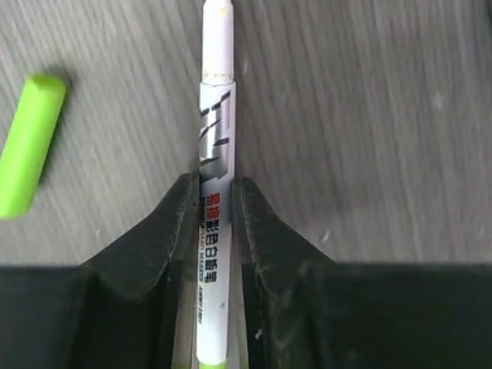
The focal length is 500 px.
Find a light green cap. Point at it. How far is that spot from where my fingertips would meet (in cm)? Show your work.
Where the fingertips would meet: pixel (215, 184), depth ≈ 14.9 cm
Light green cap: pixel (28, 146), depth ≈ 13.7 cm
Ahead = object depth - fingertip depth = 13.7 - 14.9 = -1.2 cm
Right of the fingertips ≈ -5.2 cm
Down from the fingertips ≈ -1.2 cm
Total distance = √(ahead² + right² + down²) = √((-1.2)² + (-5.2)² + (-1.2)²) = 5.5 cm
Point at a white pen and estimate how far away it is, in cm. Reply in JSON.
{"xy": [217, 69], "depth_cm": 13.5}
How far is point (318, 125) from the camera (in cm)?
14.6
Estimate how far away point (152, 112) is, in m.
0.145
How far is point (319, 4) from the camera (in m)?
0.134
